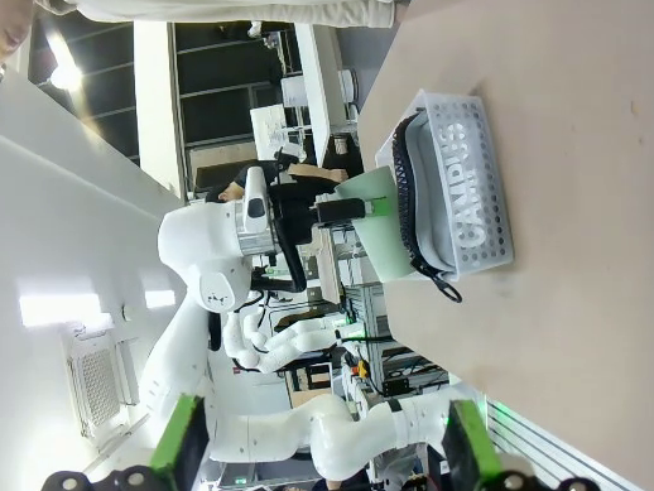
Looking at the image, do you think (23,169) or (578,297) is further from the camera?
(23,169)

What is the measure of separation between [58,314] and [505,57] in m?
3.546

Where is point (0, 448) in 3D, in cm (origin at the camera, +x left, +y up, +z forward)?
(196.7, -122.1, 209.7)

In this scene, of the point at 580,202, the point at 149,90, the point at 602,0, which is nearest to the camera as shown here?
the point at 602,0

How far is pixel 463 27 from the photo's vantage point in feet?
1.818

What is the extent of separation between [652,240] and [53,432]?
350.3 centimetres

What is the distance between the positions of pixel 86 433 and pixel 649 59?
3.865 m

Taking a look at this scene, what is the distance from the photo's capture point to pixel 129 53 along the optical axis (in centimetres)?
504.6

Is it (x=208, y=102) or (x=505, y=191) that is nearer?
(x=505, y=191)

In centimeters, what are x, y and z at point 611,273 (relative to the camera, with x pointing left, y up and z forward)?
(-25.2, -2.1, 35.4)

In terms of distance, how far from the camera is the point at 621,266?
335 millimetres

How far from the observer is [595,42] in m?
0.293

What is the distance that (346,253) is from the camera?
4.380m

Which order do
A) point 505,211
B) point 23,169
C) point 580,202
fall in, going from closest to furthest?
1. point 580,202
2. point 505,211
3. point 23,169

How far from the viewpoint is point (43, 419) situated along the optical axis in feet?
8.595

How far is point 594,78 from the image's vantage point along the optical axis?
312mm

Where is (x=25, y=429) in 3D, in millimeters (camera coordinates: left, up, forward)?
(1963, -1198, 2393)

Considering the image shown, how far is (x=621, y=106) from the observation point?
0.289m

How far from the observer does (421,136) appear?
1.758 ft

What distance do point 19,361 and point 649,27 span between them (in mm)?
3343

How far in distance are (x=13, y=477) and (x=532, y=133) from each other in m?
3.147

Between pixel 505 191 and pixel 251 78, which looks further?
pixel 251 78

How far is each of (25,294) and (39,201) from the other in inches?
30.30
